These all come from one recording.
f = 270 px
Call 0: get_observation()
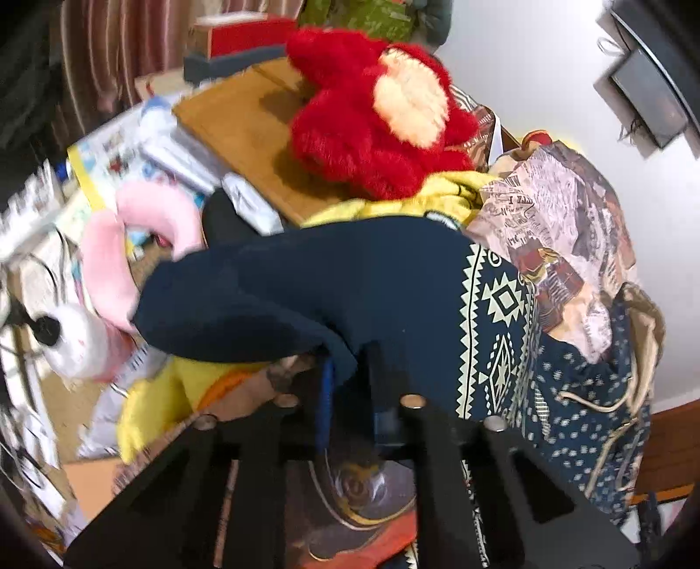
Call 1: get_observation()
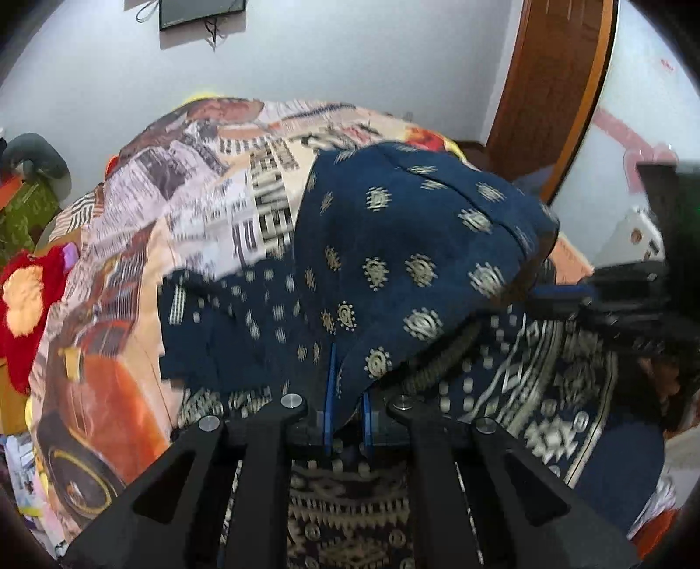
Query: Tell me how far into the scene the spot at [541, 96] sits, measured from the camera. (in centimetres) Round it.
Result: 118
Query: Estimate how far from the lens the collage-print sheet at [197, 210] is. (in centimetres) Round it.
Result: 31
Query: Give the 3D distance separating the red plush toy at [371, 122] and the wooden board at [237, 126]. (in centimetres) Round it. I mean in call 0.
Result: 18
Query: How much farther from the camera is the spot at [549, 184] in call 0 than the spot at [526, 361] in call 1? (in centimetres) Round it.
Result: 17
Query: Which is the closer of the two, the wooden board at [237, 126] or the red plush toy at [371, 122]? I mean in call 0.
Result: red plush toy
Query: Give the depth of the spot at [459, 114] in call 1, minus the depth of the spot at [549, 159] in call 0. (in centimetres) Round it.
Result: 132
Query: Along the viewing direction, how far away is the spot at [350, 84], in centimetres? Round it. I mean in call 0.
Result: 22
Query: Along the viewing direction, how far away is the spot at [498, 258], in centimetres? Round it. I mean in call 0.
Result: 16
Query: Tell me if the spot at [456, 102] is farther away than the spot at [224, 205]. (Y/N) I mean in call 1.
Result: Y
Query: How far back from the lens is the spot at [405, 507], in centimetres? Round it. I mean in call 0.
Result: 11
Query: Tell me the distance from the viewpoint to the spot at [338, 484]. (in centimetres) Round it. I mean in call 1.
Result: 15
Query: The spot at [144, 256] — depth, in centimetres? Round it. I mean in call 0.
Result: 27
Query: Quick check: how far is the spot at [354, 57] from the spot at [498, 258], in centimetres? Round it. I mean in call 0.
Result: 27
